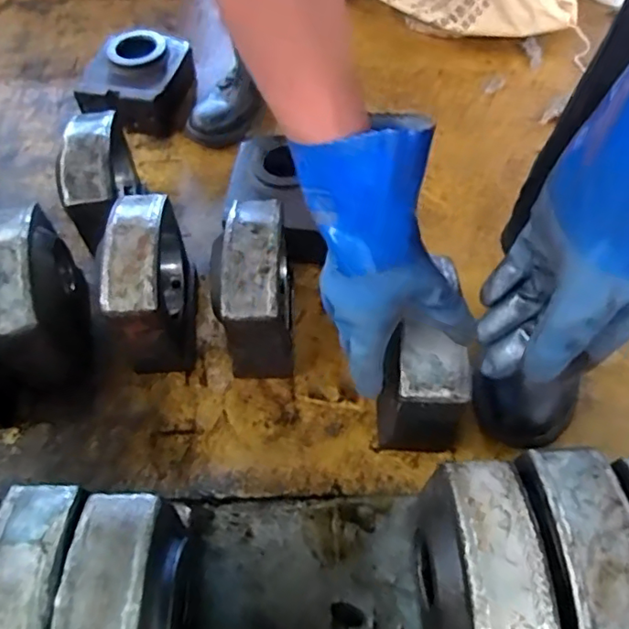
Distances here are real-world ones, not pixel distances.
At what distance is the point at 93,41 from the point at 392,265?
0.983 metres

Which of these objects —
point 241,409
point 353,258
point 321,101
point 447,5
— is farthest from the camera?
point 447,5

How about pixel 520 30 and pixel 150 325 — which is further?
pixel 520 30

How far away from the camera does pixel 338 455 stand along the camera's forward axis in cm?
65.4

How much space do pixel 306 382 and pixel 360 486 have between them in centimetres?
14.1

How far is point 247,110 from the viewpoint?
0.917 meters

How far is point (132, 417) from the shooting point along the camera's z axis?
0.682 metres

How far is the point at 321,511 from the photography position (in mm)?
630

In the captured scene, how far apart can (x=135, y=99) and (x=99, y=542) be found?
71.9cm

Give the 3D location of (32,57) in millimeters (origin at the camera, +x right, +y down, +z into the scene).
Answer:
(-592, -539, 1097)

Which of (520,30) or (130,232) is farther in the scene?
(520,30)

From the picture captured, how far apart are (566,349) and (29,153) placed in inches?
36.33

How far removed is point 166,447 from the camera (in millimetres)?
656

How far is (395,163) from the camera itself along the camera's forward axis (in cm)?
39.0

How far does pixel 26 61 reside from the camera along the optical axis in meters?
1.087

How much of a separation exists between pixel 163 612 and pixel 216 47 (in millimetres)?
949

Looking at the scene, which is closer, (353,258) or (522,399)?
(353,258)

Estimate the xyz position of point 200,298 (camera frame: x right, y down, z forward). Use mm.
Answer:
(-158, -22, 760)

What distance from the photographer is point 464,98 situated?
0.978 metres

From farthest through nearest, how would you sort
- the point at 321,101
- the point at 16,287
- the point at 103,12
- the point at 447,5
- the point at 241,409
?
1. the point at 103,12
2. the point at 447,5
3. the point at 241,409
4. the point at 16,287
5. the point at 321,101

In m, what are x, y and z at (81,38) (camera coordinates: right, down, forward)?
(-0.488, -0.575, 1.097)

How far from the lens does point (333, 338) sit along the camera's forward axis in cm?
73.8

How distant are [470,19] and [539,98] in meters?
0.192
